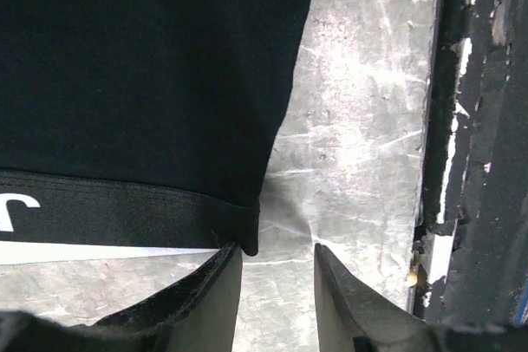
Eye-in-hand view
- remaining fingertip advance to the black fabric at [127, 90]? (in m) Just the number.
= 0.012
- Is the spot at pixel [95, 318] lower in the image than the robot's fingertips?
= yes
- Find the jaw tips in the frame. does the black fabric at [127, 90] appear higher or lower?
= higher
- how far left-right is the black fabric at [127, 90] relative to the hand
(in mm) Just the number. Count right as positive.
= -42
